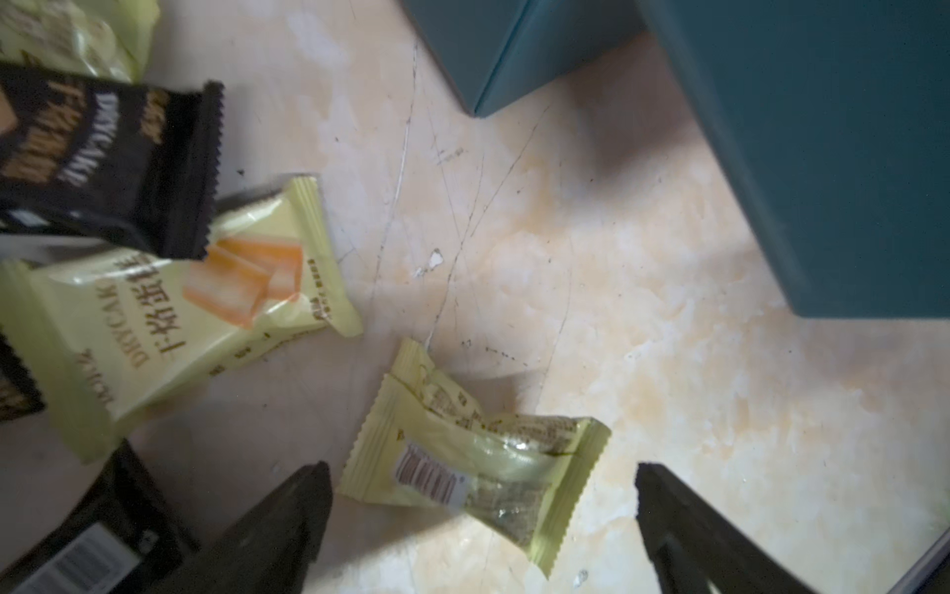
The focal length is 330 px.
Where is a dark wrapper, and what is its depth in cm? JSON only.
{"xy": [107, 149], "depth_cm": 8.7}
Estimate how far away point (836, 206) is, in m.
0.074
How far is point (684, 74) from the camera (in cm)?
8.2
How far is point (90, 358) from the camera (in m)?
0.088
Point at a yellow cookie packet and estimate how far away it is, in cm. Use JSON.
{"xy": [506, 467], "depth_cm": 10.7}
